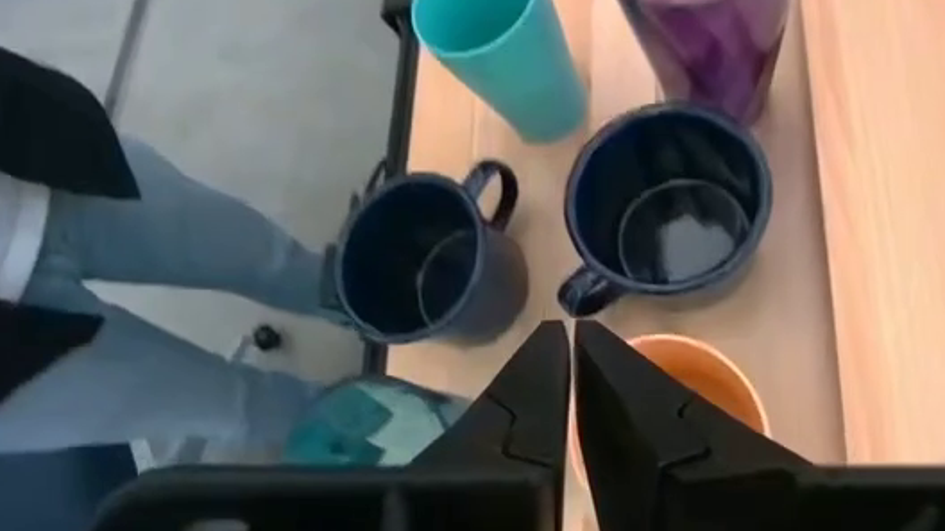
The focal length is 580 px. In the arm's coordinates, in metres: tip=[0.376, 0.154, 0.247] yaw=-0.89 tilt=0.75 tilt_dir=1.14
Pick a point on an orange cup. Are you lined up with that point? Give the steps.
Orange cup: at (688, 358)
Going straight down, the gripper lands at: (700, 393)
Offset right in the image ≈ 0.003 m
Offset up in the image ≈ 0.010 m
Image right, in the arm's axes = (cos(yaw), sin(yaw)) = (cos(-0.89), sin(-0.89)) = (0.629, -0.777)
Image up, in the arm's axes = (-sin(yaw), cos(yaw)) = (0.777, 0.629)
Move = offset right * image right + offset up * image up = 0.003 * (0.629, -0.777) + 0.010 * (0.777, 0.629) = (0.010, 0.004) m
New position = tip + move = (0.376, 0.154) + (0.010, 0.004) = (0.386, 0.158) m
Length of the move = sqrt(0.010^2 + 0.004^2) = 0.011 m
Lined up (within 0.02 m)? 0.011 < 0.02, so yes
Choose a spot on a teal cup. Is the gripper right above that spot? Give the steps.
Teal cup: at (484, 16)
Going straight down, the gripper lands at: (700, 393)
Offset right in the image ≈ -0.109 m
Offset up in the image ≈ 0.230 m
Image right, in the arm's axes = (cos(yaw), sin(yaw)) = (cos(-0.89), sin(-0.89)) = (0.629, -0.777)
Image up, in the arm's axes = (-sin(yaw), cos(yaw)) = (0.777, 0.629)
Move = offset right * image right + offset up * image up = -0.109 * (0.629, -0.777) + 0.230 * (0.777, 0.629) = (0.110, 0.229) m
New position = tip + move = (0.376, 0.154) + (0.110, 0.229) = (0.486, 0.383) m
Length of the move = sqrt(0.110^2 + 0.229^2) = 0.254 m
Lined up (within 0.02 m)? 0.254 >= 0.02, so no
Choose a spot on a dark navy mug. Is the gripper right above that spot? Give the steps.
Dark navy mug: at (672, 183)
Going straight down, the gripper lands at: (700, 393)
Offset right in the image ≈ -0.011 m
Offset up in the image ≈ 0.131 m
Image right, in the arm's axes = (cos(yaw), sin(yaw)) = (cos(-0.89), sin(-0.89)) = (0.629, -0.777)
Image up, in the arm's axes = (-sin(yaw), cos(yaw)) = (0.777, 0.629)
Move = offset right * image right + offset up * image up = -0.011 * (0.629, -0.777) + 0.131 * (0.777, 0.629) = (0.095, 0.091) m
New position = tip + move = (0.376, 0.154) + (0.095, 0.091) = (0.471, 0.245) m
Length of the move = sqrt(0.095^2 + 0.091^2) = 0.132 m
Lined up (within 0.02 m)? 0.132 >= 0.02, so no
